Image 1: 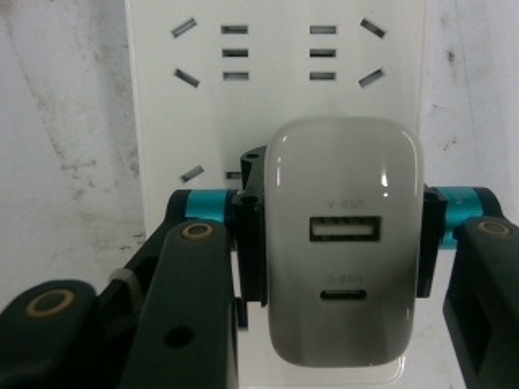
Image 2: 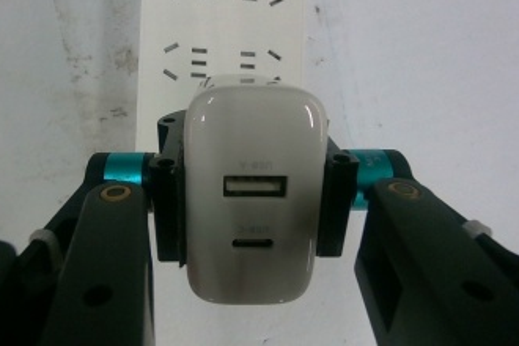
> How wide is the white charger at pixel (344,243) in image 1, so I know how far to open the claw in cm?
4 cm
